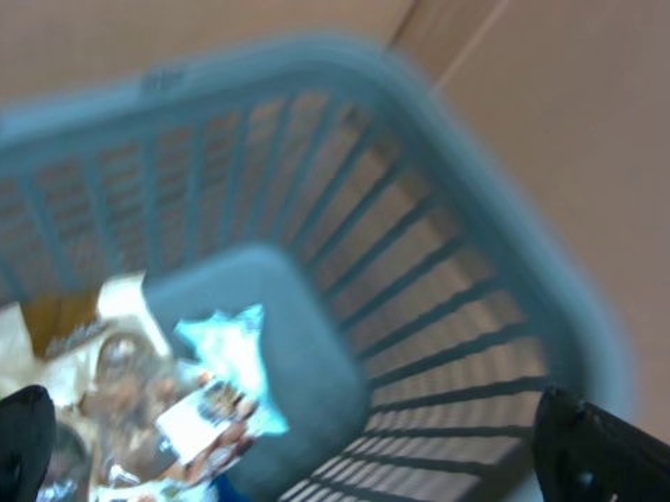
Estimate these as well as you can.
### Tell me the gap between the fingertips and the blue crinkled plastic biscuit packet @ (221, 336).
around 36.3 cm

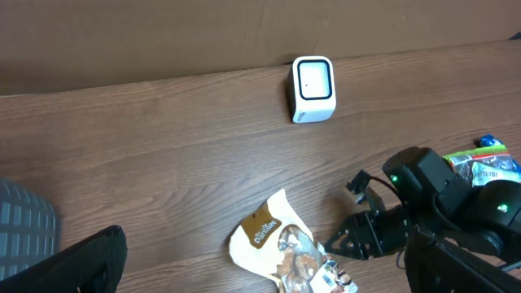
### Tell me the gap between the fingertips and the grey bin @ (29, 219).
around 42.0 cm

